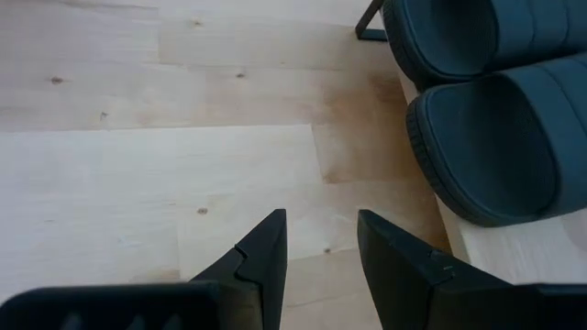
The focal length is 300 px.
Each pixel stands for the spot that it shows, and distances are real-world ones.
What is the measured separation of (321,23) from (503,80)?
15.2cm

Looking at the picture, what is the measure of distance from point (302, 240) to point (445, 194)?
0.306 ft

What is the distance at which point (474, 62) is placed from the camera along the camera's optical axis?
185 mm

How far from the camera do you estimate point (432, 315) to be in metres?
0.06

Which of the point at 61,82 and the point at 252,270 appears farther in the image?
the point at 61,82

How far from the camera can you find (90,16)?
19.8 cm

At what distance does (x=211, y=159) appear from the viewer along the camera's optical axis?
19.5cm

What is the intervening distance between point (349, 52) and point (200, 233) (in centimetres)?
19.2

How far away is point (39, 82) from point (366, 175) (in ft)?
0.73

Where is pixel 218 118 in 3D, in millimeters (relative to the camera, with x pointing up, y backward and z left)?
(34, -204, 53)

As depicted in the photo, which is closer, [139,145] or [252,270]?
[252,270]

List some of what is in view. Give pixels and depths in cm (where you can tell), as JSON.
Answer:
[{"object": "black slides", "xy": [496, 146], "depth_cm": 17.3}, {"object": "pale shelf board", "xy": [514, 252]}]

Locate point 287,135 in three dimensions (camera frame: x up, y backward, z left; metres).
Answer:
(0.024, -0.217, 0.006)

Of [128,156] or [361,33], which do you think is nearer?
[128,156]

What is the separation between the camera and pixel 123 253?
0.17 m

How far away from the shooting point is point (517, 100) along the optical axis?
0.17 metres

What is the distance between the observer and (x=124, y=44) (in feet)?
0.66

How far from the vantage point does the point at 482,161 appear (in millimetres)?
173
